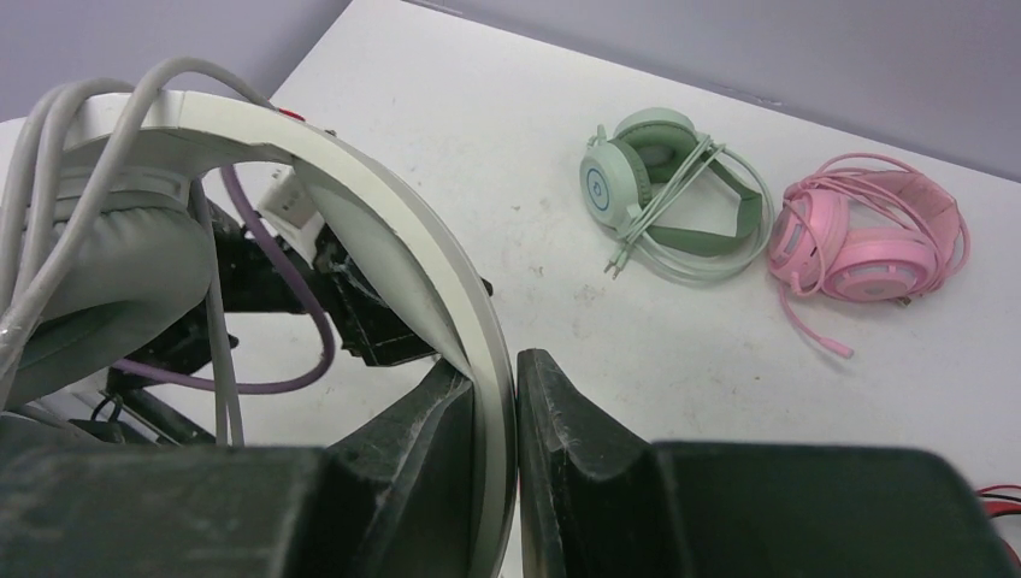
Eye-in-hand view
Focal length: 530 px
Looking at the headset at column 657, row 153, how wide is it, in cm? 21cm
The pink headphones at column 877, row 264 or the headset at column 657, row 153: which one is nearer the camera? the pink headphones
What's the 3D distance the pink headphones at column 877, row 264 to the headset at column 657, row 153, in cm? 25cm
